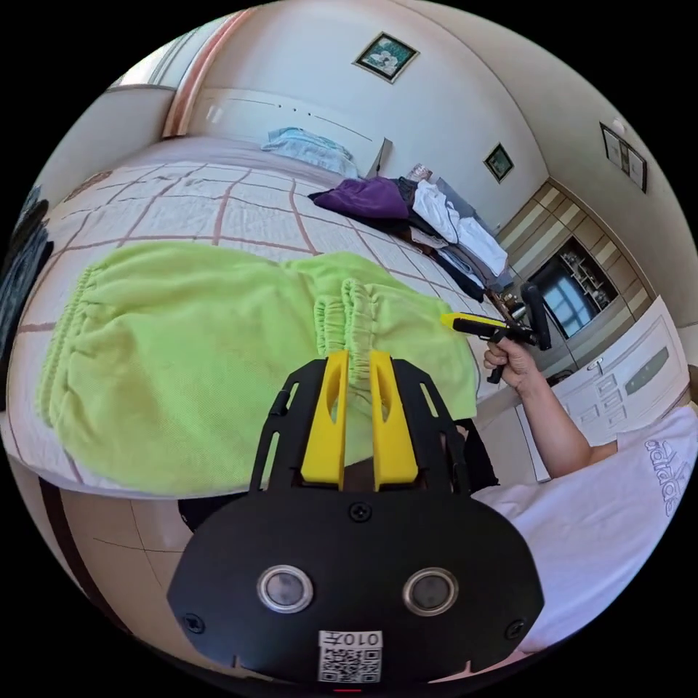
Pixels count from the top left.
Distance from camera to point 408,485: does it exceed 3 cm? Answer yes or no. yes
Distance, point 404,398 to point 499,328 (cm)? No need to be exact. Reply in plain English. Looks like 30 cm.
Give me the range from the camera to point 452,190. Use cm. No need to be exact. Reply in plain English. Depth: 201 cm.
